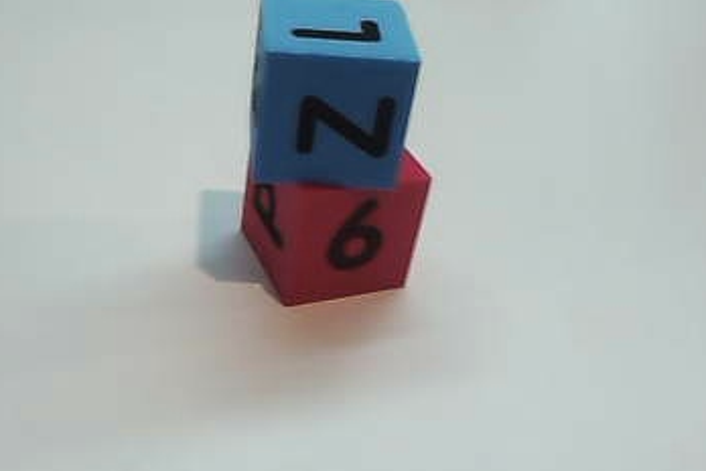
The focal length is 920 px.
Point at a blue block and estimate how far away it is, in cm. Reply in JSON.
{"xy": [339, 59], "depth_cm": 29.1}
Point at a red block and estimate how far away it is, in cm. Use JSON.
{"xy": [325, 240], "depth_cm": 32.7}
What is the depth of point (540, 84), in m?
0.517
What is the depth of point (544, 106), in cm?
49.3
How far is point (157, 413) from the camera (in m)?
0.292
